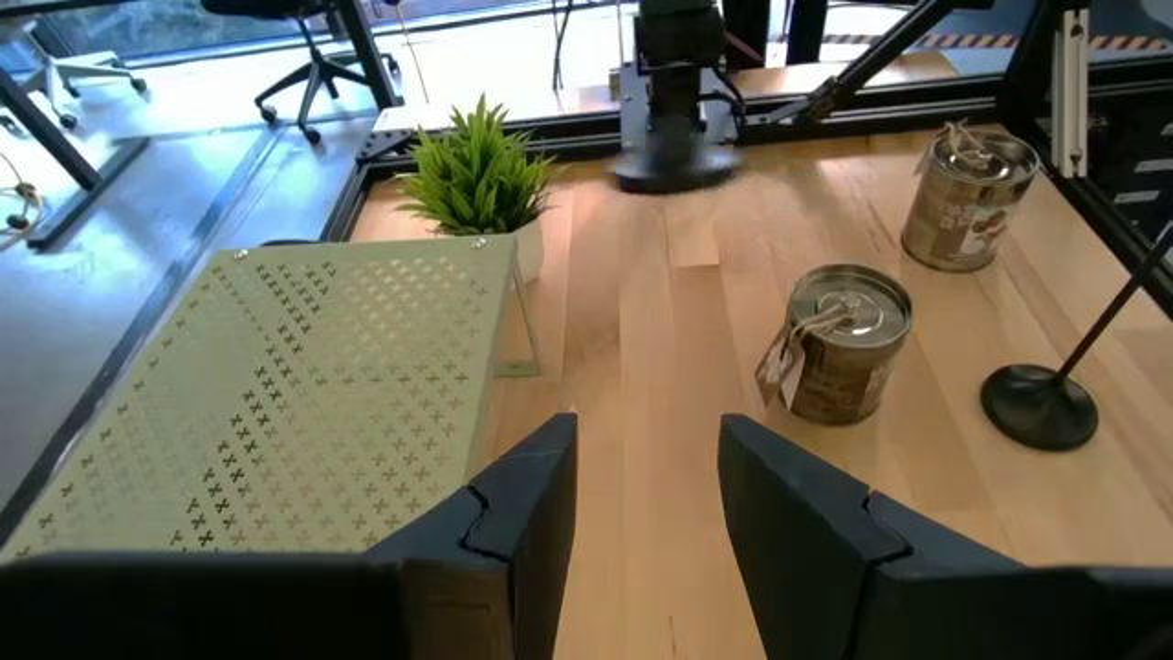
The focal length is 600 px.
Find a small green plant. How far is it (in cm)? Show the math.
Location: (479, 184)
Edges: (412, 153), (546, 183)
Size in the image = sqrt((546 - 412)^2 + (183 - 153)^2) = 137 px
Actual size: about 11.0 cm
Depth = focal length * actual size / size in the image = 600 * 11.0 / 137 = 48.2 cm
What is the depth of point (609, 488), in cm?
41.4
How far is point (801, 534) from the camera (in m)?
0.071
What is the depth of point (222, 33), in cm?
326.3
